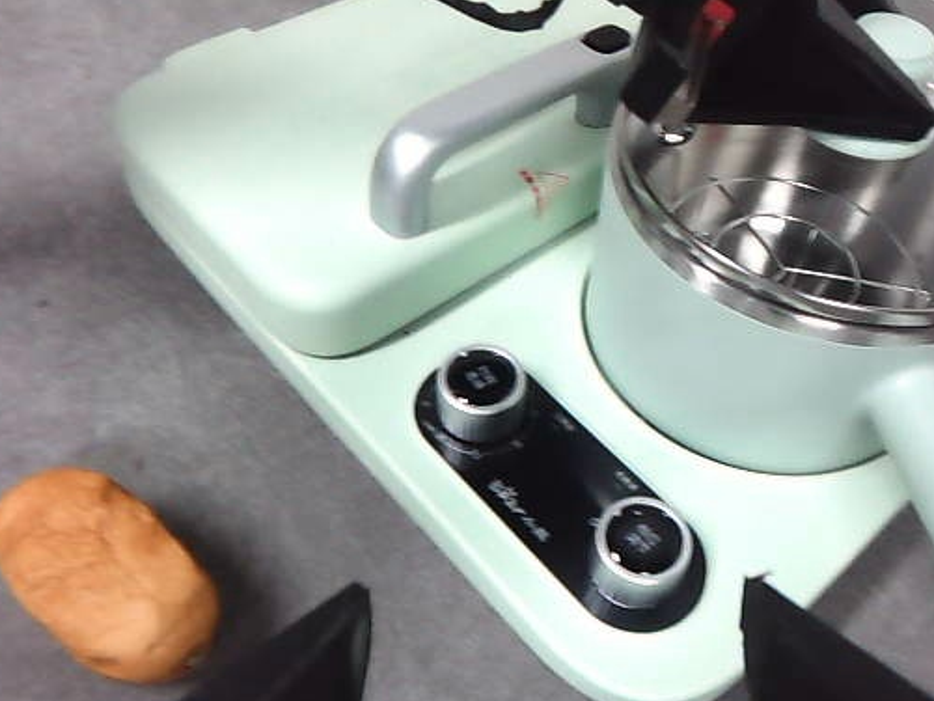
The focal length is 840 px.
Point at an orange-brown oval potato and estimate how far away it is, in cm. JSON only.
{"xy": [84, 554], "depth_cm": 29.4}
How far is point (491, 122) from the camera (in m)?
0.32
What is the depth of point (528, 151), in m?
0.36
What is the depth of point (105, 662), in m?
0.28
